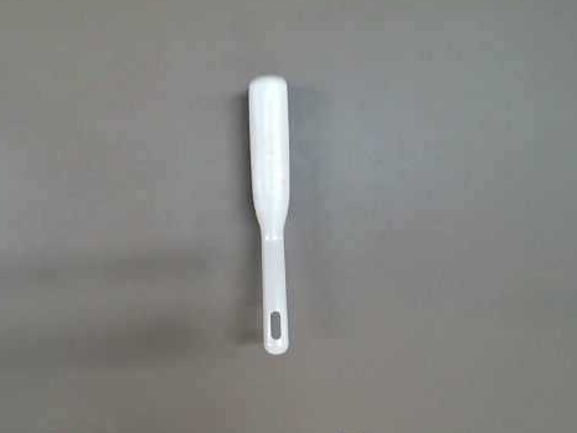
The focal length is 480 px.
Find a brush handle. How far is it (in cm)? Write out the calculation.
Position in the image: (268, 108)
Edge pixels: (269, 77), (269, 351)
Apparent span = 351 - 77 = 274 px
Real span ≈ 28.2 cm
Distance from the camera = focal length * real span / apparent span = 480 * 28.2 / 274 = 49.4 cm
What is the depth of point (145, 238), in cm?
54.3
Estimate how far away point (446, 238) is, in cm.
53.2
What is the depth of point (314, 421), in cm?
56.8
